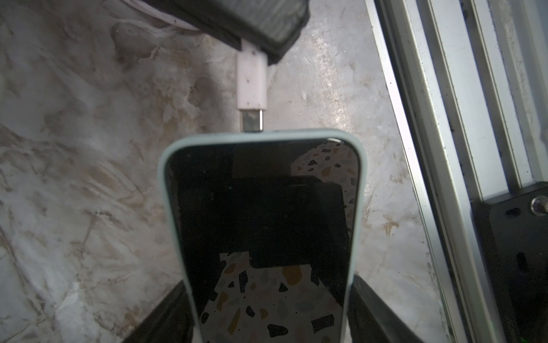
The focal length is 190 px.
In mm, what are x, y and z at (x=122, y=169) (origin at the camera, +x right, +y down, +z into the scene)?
(-117, -7, 151)

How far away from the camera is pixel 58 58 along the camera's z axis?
15.0 centimetres

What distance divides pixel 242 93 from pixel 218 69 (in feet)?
0.337

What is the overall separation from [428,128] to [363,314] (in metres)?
0.141

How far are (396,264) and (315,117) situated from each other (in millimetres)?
124

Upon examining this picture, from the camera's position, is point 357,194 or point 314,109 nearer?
point 357,194

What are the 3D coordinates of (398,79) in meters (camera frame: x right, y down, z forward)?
(0.099, -0.071, 0.148)

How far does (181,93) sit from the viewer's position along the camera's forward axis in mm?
149

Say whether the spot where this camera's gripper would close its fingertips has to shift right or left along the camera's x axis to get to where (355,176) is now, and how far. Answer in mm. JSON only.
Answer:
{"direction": "right", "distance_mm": 31}

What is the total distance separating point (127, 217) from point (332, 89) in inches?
7.31

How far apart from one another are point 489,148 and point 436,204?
0.180ft

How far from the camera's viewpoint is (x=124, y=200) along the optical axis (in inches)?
5.98

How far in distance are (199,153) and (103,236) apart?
14.9 cm

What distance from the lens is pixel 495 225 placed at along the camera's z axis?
0.138 metres

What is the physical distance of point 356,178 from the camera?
0.071m

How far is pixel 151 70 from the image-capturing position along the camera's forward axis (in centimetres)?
14.9

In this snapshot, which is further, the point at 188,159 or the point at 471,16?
the point at 471,16

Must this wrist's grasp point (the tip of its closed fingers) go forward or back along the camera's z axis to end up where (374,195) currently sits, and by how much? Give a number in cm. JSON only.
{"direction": "forward", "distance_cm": 5.3}

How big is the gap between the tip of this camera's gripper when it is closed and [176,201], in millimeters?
60

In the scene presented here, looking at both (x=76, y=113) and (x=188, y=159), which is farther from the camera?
(x=76, y=113)

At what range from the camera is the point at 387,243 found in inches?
5.87

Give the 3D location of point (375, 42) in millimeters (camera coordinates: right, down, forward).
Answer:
(80, -97, 146)

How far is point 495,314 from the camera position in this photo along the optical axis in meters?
0.148

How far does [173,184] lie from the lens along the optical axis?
68mm

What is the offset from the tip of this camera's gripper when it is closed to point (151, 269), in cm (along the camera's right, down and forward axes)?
(-9.5, 1.7, 5.8)
